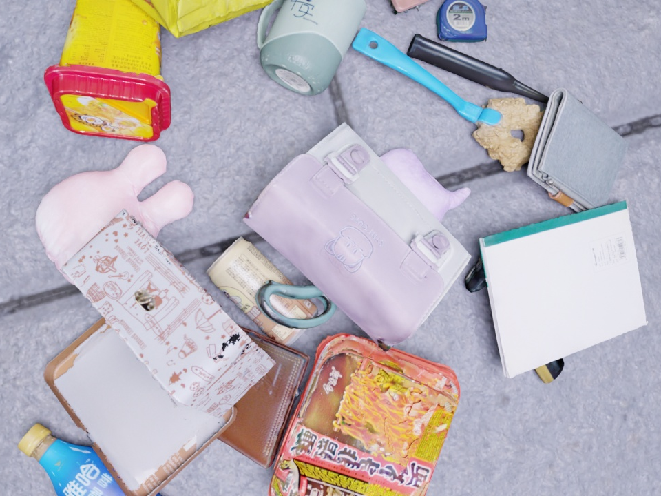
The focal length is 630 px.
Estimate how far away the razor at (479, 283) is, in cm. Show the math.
Edges: (470, 269), (557, 377)
Physical size across the view ~ 15.4 cm
Apparent size = sqrt((557 - 470)**2 + (377 - 269)**2) = 139 px
Distance = focal length * physical size / apparent size = 630 * 15.4 / 139 = 69.8 cm
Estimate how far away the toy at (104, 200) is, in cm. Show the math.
Edges: (45, 253), (190, 187)
Physical size across the view ~ 16.5 cm
Apparent size = sqrt((190 - 45)**2 + (253 - 187)**2) = 159 px
Distance = focal length * physical size / apparent size = 630 * 16.5 / 159 = 65.4 cm
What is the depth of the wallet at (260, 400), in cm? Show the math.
Edges: (277, 342), (237, 451)
Physical size across the view ~ 11.9 cm
Apparent size = sqrt((277 - 237)**2 + (451 - 342)**2) = 116 px
Distance = focal length * physical size / apparent size = 630 * 11.9 / 116 = 64.6 cm
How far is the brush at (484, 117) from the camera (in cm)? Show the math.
Edges: (363, 27), (529, 160)
Physical size across the view ~ 23.5 cm
Apparent size = sqrt((529 - 363)**2 + (160 - 27)**2) = 213 px
Distance = focal length * physical size / apparent size = 630 * 23.5 / 213 = 69.5 cm
